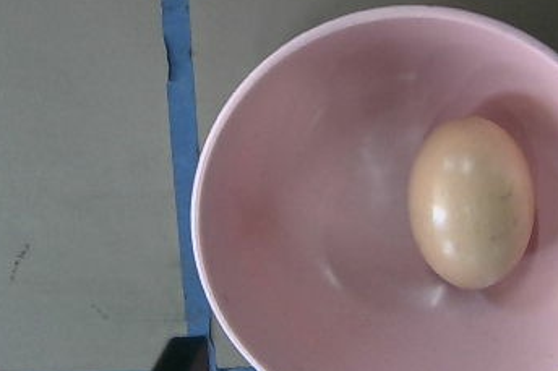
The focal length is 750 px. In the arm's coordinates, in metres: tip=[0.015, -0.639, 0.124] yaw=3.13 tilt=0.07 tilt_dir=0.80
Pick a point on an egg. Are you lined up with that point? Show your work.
Egg: pixel (471, 185)
Spot straight below the gripper: (426, 212)
Gap right in the picture ≈ 0.014 m
Gap up in the picture ≈ 0.010 m
Picture right, in the arm's axes = (cos(yaw), sin(yaw)) = (cos(3.13), sin(3.13)) = (-1.000, 0.012)
Picture up, in the arm's axes = (-sin(yaw), cos(yaw)) = (-0.012, -1.000)
Move = gap right × picture right + gap up × picture up = 0.014 × (-1.000, 0.012) + 0.010 × (-0.012, -1.000) = (-0.014, -0.010) m
New position = tip + move = (0.015, -0.639) + (-0.014, -0.010) = (0.001, -0.649) m
Distance to move = √((-0.014)² + (-0.010)²) = 0.017 m
Lined up (within 0.02 m)? 0.017 < 0.02, so yes
